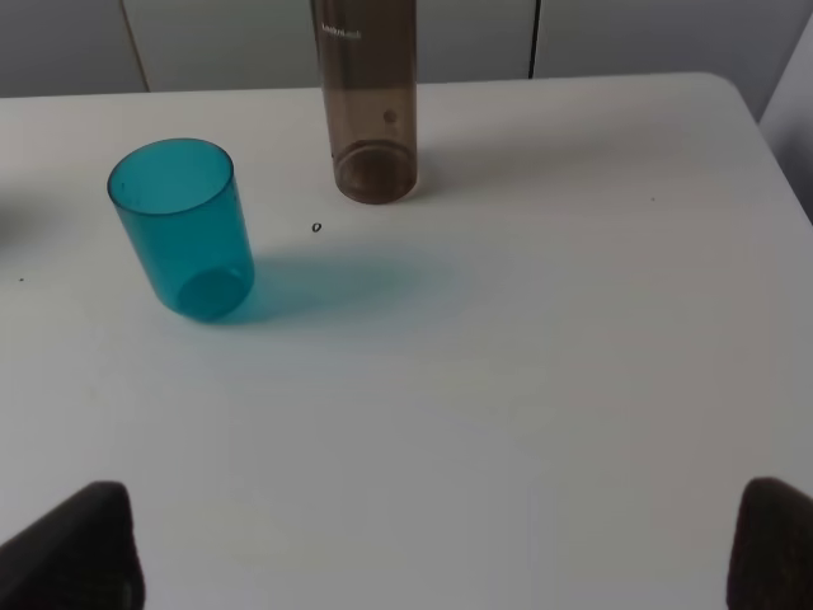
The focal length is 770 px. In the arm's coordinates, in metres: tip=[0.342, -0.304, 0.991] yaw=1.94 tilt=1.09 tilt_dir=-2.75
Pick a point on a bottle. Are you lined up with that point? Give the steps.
Bottle: at (365, 37)
Spot straight below the gripper: below the image
Offset right in the image: about -0.024 m
Offset up in the image: about 0.372 m
Image right, in the arm's axes = (cos(yaw), sin(yaw)) = (cos(1.94), sin(1.94)) = (-0.361, 0.933)
Image up, in the arm's axes = (-sin(yaw), cos(yaw)) = (-0.933, -0.361)
Move = offset right * image right + offset up * image up = -0.024 * (-0.361, 0.933) + 0.372 * (-0.933, -0.361) = (-0.338, -0.157) m
Goal = tip + move = (0.342, -0.304) + (-0.338, -0.157) = (0.004, -0.461) m
Length of the move = sqrt((-0.338)^2 + (-0.157)^2) = 0.373 m
Lined up (within 0.02 m)? 0.373 >= 0.02, so no
